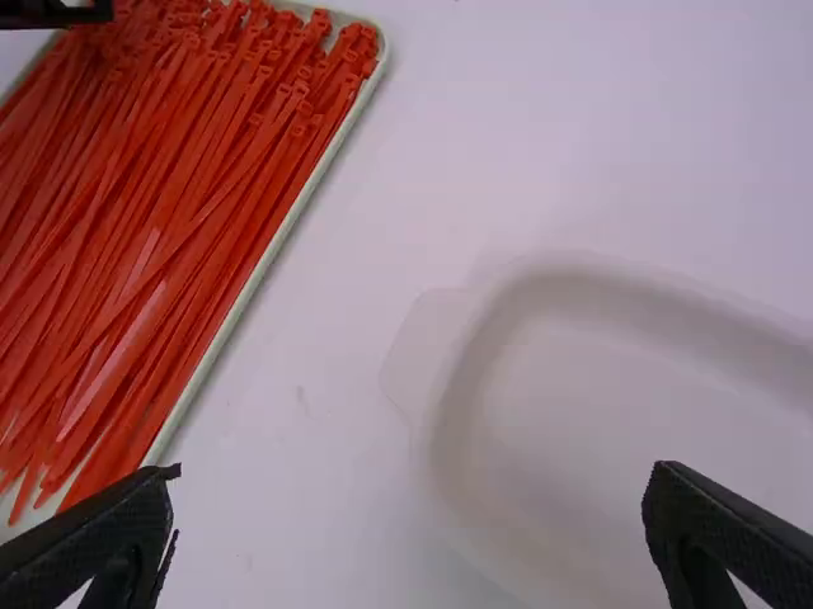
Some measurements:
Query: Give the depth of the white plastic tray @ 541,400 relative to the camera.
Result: 24.5cm
